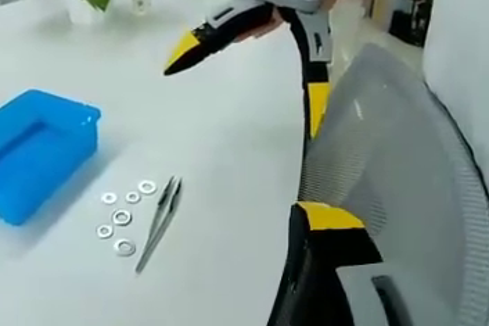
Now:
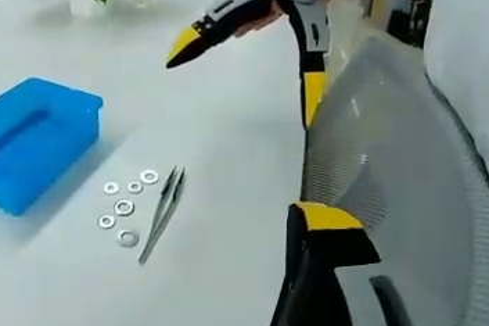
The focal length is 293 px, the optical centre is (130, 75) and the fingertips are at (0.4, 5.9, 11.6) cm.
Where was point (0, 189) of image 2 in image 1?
[1, 199]
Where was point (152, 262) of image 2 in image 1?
[149, 270]
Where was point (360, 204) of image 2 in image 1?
[361, 211]
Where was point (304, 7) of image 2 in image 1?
[306, 16]
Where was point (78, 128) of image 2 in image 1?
[77, 139]
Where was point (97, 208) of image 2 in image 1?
[95, 218]
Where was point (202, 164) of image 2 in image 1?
[201, 174]
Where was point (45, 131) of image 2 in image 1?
[44, 142]
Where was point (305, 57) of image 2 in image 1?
[308, 67]
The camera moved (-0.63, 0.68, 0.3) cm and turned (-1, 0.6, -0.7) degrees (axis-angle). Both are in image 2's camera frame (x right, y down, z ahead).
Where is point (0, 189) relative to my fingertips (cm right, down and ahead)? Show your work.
Same point in image 1: (1, 199)
Lens distortion: too large to triangulate
Depth ≈ 21.6 cm
Right of the camera ≈ -11.0 cm
Down from the camera ≈ 9.6 cm
From the fingertips = (right, down, depth) - fingertips = (-11.0, 9.6, 21.6) - (0.4, 5.9, 11.6) = (-11.4, 3.7, 10.0) cm
Would the fingertips close on that exact spot? no
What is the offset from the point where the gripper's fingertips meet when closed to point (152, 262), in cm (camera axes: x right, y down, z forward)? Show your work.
Same point in image 1: (149, 270)
Lens distortion: too large to triangulate
Depth ≈ 20.5 cm
Right of the camera ≈ 1.8 cm
Down from the camera ≈ 15.3 cm
From the fingertips = (right, down, depth) - fingertips = (1.8, 15.3, 20.5) - (0.4, 5.9, 11.6) = (1.4, 9.4, 8.9) cm
Would the fingertips close on that exact spot? no
